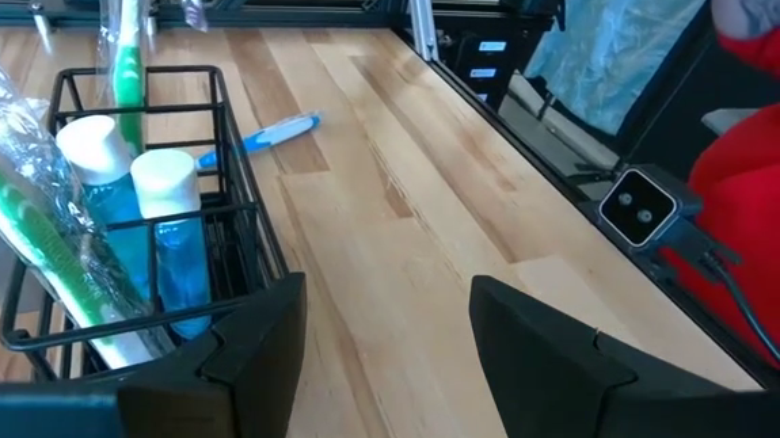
(1) If the goal is to move the gripper toward the toothbrush near (x=293, y=126), is the correct sideways direction left or right?
Solution: left
(2) On which side of the gripper's jaws does the small blue bottle near (x=163, y=167) appear in the photo, left or right?
Solution: left
(3) depth check: moving the small blue bottle near (x=163, y=167) to the toothbrush near (x=293, y=126), does it go closer to the camera or farther from it?
Solution: farther
(4) Should the gripper be moved down or up in the picture so that it moves away from the small blue bottle near (x=163, y=167)?
Solution: down
